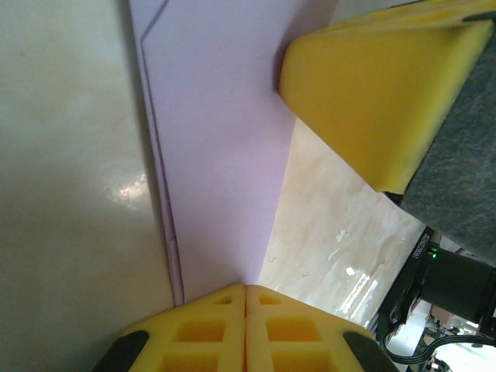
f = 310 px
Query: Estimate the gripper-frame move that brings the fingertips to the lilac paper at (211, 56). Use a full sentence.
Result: Relative to the gripper's fingertips, the lilac paper is positioned 0.01m left, 0.07m up and 0.00m back.
